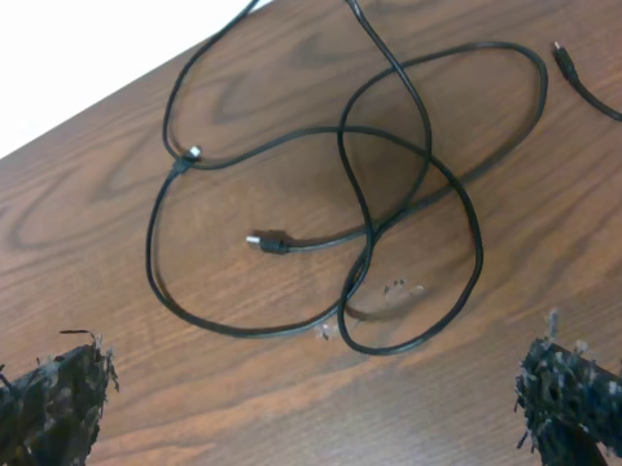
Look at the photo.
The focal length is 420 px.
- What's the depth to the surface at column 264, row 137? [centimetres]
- That's 36.2 centimetres.
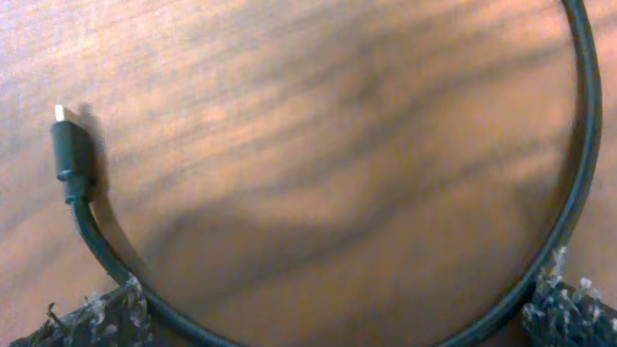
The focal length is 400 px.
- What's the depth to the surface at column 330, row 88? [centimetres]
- That's 12.7 centimetres.
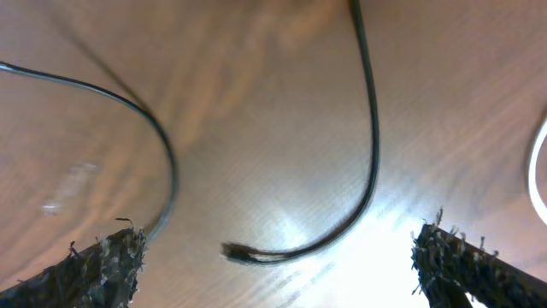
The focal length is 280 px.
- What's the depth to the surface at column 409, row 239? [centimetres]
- That's 21.4 centimetres.
